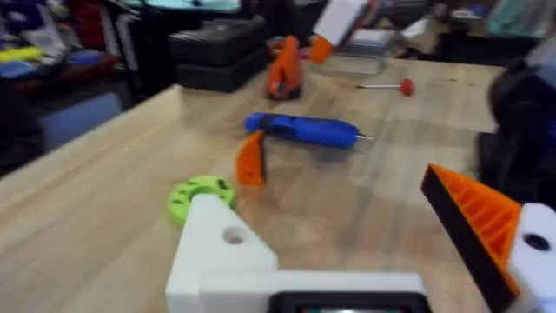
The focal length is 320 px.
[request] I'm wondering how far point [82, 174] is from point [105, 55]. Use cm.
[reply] 121 cm
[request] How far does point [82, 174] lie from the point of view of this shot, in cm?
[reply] 52 cm
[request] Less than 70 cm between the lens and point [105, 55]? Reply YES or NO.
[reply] NO
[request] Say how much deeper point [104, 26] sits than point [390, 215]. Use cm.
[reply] 223 cm
